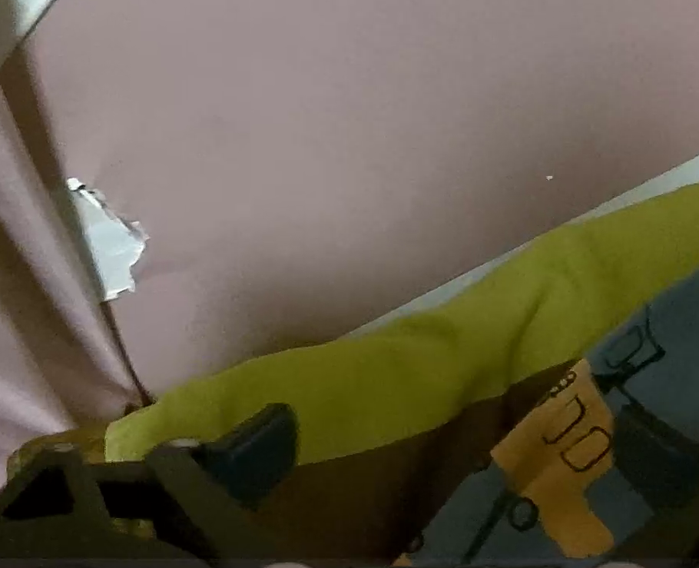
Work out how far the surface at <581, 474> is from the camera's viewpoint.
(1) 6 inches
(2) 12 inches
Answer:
(1)
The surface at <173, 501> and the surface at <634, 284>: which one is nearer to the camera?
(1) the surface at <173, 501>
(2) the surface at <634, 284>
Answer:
(1)
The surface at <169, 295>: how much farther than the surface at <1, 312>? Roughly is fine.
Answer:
3 inches.
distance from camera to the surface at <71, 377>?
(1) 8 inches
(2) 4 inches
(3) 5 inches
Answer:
(1)
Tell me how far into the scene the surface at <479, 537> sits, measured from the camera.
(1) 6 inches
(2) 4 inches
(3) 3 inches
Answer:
(1)
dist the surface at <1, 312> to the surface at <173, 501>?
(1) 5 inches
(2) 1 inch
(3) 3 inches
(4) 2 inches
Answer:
(1)
